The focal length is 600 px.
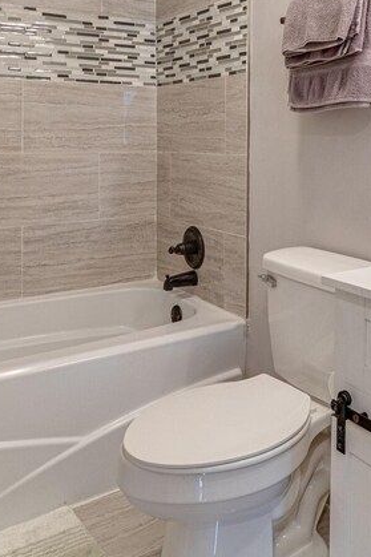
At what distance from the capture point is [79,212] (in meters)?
2.82

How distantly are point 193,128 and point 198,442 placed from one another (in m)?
1.48

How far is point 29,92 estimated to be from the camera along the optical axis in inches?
103

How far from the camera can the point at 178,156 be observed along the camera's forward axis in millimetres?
2719

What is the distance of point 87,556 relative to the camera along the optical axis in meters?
1.91

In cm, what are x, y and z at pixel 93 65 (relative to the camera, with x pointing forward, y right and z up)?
(270, -42, 97)

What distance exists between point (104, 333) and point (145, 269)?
0.35 m

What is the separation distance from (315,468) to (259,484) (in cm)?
36

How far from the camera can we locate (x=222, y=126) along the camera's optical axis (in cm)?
237

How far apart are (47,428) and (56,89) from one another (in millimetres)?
1401

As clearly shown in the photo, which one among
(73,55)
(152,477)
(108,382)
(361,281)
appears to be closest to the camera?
(361,281)

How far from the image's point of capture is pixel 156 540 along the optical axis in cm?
195

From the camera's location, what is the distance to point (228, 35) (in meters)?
2.27

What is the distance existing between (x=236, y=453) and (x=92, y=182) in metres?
1.69

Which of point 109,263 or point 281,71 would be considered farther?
point 109,263

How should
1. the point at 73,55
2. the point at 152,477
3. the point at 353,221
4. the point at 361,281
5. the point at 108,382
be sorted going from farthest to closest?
the point at 73,55
the point at 108,382
the point at 353,221
the point at 152,477
the point at 361,281

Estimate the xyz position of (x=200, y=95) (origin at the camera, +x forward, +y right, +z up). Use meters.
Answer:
(2.51, 0.06, 0.78)

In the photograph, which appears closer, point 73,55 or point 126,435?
point 126,435

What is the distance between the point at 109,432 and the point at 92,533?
0.29m

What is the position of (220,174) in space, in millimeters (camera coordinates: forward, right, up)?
(2430, 141, 424)

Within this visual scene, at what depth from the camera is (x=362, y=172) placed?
5.67ft

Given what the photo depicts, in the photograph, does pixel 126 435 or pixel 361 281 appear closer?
pixel 361 281

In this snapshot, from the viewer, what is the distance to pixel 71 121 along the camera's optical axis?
2.72 m
